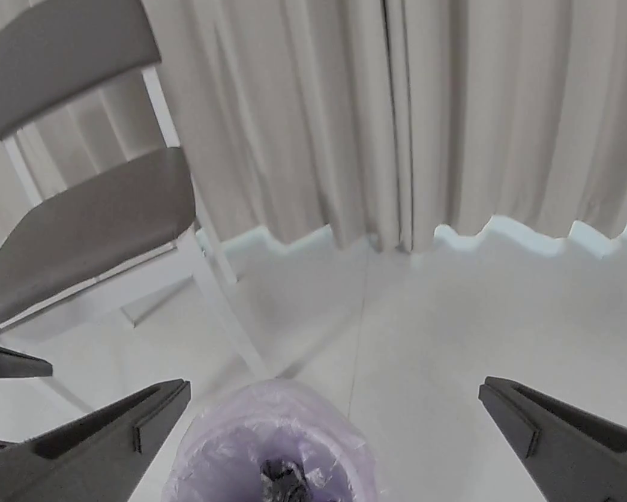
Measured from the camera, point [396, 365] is 61.1 cm away.
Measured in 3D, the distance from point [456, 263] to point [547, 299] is 25.0 cm.
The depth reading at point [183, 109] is 75.4 cm.
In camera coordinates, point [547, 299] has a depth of 62.5 cm.
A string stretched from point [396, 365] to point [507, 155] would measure 57.6 cm.
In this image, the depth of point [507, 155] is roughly 67.5 cm.
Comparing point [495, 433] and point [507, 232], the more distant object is point [507, 232].
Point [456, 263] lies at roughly 78.0 cm from the camera.
